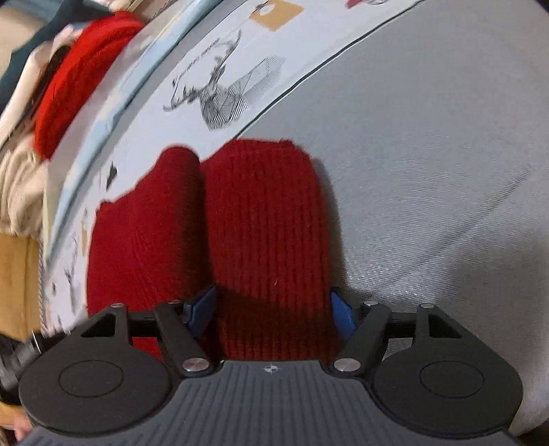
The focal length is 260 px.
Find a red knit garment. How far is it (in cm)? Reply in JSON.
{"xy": [267, 225], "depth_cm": 14.8}
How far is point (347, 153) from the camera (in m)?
0.188
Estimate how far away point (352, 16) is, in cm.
21.1
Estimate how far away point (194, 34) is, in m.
0.430
